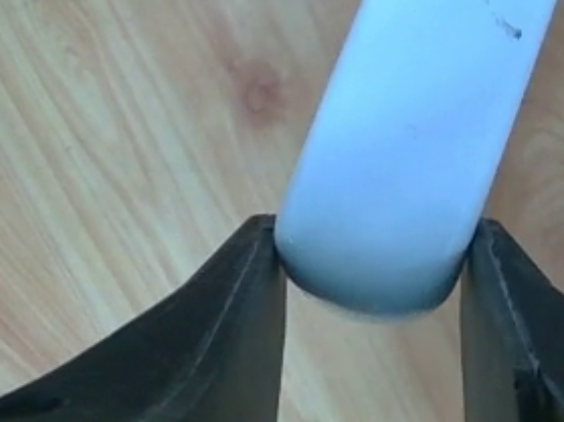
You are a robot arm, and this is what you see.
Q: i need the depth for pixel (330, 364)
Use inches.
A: The camera is 8.3 inches from pixel (330, 364).
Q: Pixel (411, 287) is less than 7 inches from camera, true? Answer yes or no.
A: yes
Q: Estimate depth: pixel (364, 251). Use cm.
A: Pixel (364, 251) sits about 12.6 centimeters away.
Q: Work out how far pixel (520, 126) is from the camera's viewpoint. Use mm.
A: It's 188 millimeters away.
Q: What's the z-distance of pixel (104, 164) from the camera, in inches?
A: About 8.1 inches.
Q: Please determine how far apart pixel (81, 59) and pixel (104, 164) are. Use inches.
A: It's about 1.0 inches.
